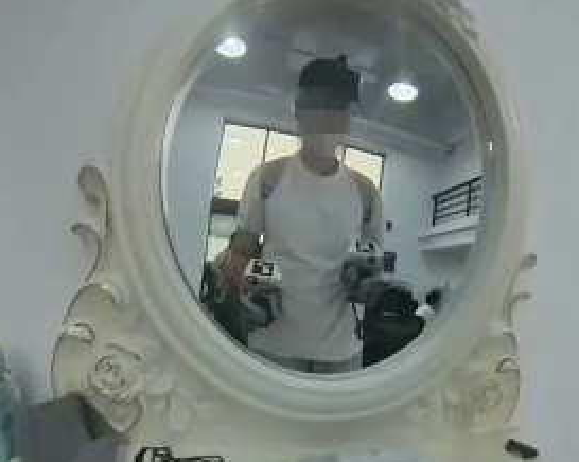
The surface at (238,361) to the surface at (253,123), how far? roughly 29.8 centimeters
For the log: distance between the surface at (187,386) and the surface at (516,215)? roughly 50.6 centimeters
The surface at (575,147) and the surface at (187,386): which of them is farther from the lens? the surface at (575,147)
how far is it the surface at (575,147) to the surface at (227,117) roughly 60.6 centimeters
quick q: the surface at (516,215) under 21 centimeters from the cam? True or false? false
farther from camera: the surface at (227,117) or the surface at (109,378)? the surface at (227,117)
